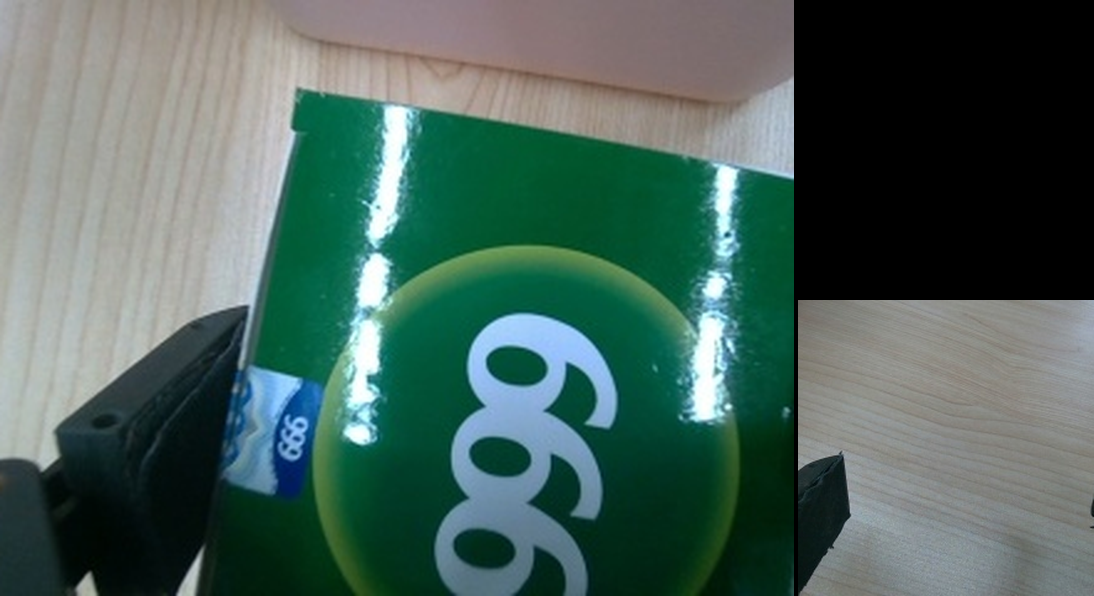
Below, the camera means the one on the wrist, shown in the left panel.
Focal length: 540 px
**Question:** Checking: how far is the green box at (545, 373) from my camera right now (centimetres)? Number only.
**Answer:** 6.8

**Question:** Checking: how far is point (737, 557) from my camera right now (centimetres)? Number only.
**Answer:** 6.5

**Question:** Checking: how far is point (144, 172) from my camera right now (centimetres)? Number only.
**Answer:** 15.5

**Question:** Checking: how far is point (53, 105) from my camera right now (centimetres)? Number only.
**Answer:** 15.9

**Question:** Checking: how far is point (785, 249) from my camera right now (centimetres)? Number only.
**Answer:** 5.9

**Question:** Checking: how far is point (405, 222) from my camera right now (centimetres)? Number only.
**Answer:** 6.3

